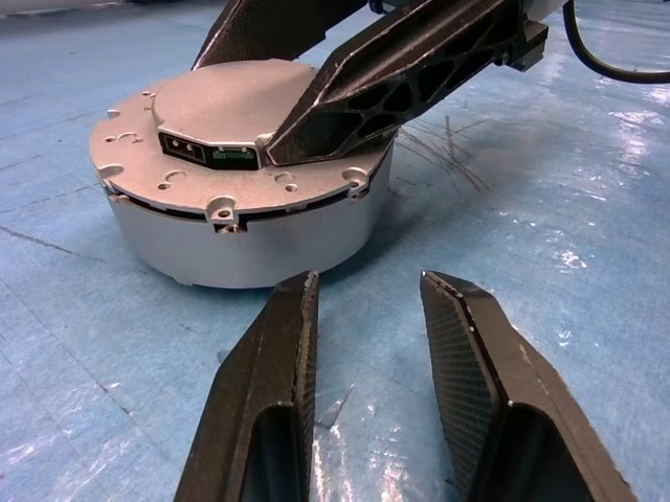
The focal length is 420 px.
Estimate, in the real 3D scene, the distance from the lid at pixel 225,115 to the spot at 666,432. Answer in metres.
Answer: It comes to 0.133 m.
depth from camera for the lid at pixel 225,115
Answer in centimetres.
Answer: It's roughly 11.0 cm from the lens.
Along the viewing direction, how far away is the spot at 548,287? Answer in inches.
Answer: The spot at 548,287 sits about 5.0 in away.
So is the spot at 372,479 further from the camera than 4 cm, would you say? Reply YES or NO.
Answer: YES
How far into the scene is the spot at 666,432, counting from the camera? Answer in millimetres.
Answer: Somewhere near 93 mm.
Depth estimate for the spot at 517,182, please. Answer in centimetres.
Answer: It's roughly 17.6 cm from the lens.
